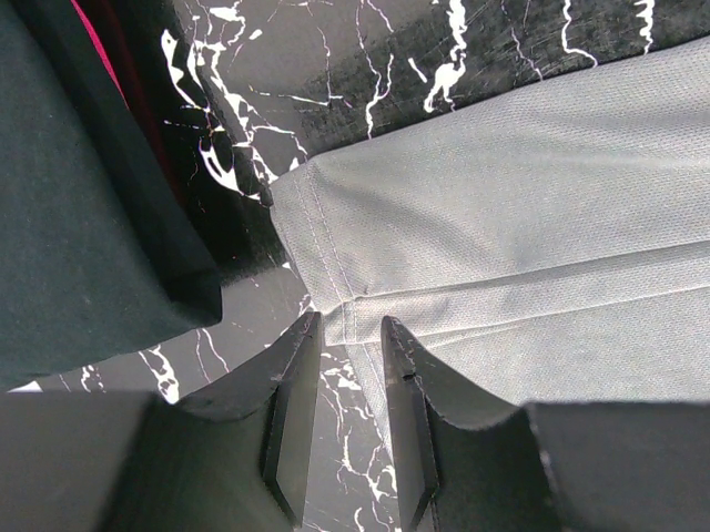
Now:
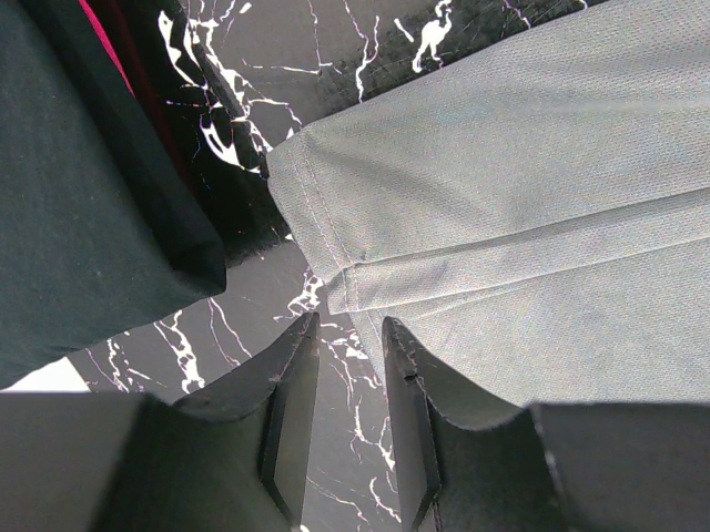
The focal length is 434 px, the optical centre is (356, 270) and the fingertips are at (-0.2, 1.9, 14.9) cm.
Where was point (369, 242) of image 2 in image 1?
[372, 276]
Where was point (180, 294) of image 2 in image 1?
[174, 324]
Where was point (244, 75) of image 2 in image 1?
[250, 101]
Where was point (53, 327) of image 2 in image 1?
[30, 353]
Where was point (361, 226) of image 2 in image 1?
[365, 261]
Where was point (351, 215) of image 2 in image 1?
[356, 250]
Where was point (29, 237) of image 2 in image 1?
[9, 259]
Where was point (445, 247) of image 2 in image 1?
[448, 285]
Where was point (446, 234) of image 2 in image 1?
[450, 272]
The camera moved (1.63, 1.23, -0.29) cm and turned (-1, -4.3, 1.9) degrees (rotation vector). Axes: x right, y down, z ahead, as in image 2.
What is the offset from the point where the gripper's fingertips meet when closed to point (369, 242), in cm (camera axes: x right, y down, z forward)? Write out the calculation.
Match in image 1: (372, 276)
Lens distortion: small
Corrected for the turn = (372, 276) rotated by (1, 4.3, -1.9) degrees = (405, 267)
Disparity in x = 405 − 369 = 36 px
Pixels from centre = 405 − 356 = 49 px
Depth = (focal length × move right − pixels from centre × move ahead) / disparity = (434 × 1.63 − 49 × (-0.29)) / 36 = (707.42 − (-14.21)) / 36 = 721.63 / 36 = 20.0 cm
Right of the camera = (x − centre x) × depth / focal length = (369 − 356) × 20.0 / 434 = 0.6 cm
Down from the camera = (y − centre y) × depth / focal length = (242 − 270) × 20.0 / 434 = -1.3 cm
From the fingertips = (right, down, depth) − fingertips = (0.6, -1.3, 20.0) − (-0.2, 1.9, 14.9) = (0.8, -3.2, 5.1) cm
Between the fingers? no
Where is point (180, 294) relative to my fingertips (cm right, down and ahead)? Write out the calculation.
Match in image 1: (174, 324)
Lens distortion: small
Corrected for the turn = (174, 324) rotated by (1, 4.3, -1.9) degrees = (213, 320)
Disparity in x = 213 − 180 = 33 px
Pixels from centre = 213 − 356 = -143 px
Depth = (focal length × move right − pixels from centre × move ahead) / disparity = (434 × 1.63 − (-143) × (-0.29)) / 33 = (707.42 − 41.47) / 33 = 665.95 / 33 = 20.2 cm
Right of the camera = (x − centre x) × depth / focal length = (180 − 356) × 20.2 / 434 = -8.2 cm
Down from the camera = (y − centre y) × depth / focal length = (294 − 270) × 20.2 / 434 = 1.1 cm
From the fingertips = (right, down, depth) − fingertips = (-8.2, 1.1, 20.2) − (-0.2, 1.9, 14.9) = (-8.0, -0.8, 5.3) cm
Between the fingers? no
